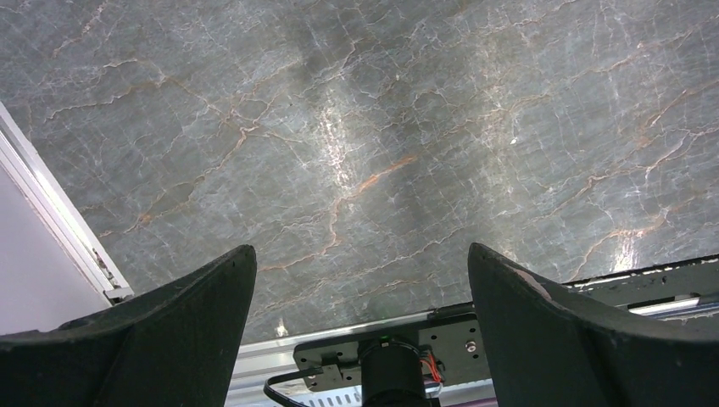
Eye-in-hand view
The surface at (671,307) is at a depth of 37.9cm.
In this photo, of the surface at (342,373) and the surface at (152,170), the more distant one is the surface at (342,373).
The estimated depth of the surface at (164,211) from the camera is 31.6cm.
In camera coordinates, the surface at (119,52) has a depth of 25.6cm.
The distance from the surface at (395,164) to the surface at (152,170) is 19.9cm.
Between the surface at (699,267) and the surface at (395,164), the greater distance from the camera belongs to the surface at (699,267).
